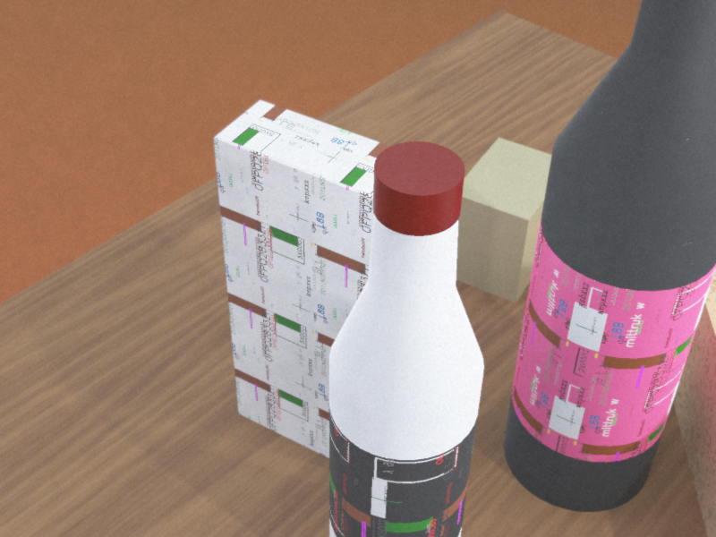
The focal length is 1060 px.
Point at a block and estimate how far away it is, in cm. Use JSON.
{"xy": [501, 218], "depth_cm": 60.4}
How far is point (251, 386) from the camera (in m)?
0.546
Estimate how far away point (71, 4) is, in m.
2.741
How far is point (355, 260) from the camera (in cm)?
44.7
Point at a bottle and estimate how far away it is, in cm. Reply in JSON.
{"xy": [405, 362], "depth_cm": 38.0}
